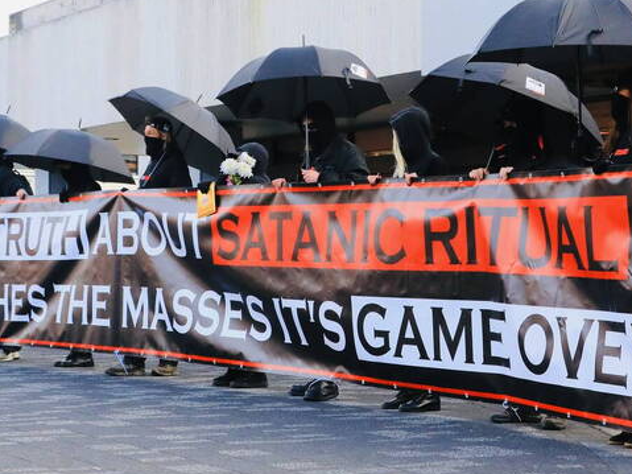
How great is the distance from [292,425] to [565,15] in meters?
3.03

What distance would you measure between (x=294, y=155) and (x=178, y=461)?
760 inches

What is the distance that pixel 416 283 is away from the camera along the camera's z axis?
360 inches

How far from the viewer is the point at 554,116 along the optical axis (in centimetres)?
902

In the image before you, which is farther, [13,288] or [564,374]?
[13,288]

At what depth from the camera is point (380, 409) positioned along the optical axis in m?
9.69

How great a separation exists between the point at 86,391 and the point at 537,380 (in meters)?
4.09

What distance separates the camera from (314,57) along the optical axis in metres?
10.9

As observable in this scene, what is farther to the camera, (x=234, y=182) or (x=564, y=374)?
(x=234, y=182)

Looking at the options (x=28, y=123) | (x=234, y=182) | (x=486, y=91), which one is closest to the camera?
(x=486, y=91)

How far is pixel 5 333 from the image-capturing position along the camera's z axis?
45.1 feet

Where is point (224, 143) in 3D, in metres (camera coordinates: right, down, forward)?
(-0.77, -0.79, 11.93)

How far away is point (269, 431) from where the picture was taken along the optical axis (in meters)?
8.54

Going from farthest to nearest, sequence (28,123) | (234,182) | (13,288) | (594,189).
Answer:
(28,123) → (13,288) → (234,182) → (594,189)

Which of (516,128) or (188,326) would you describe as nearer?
(516,128)

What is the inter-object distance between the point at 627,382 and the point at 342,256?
2834mm

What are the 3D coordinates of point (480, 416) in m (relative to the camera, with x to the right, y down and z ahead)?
(1.09, 1.19, 9.37)

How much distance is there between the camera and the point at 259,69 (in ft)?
36.3

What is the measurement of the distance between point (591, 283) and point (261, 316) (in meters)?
3.45

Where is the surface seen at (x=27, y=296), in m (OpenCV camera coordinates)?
(-2.70, 0.55, 13.38)

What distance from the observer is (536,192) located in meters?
8.24

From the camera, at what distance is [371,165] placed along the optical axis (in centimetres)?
2391

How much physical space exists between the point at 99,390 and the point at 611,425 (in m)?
4.77
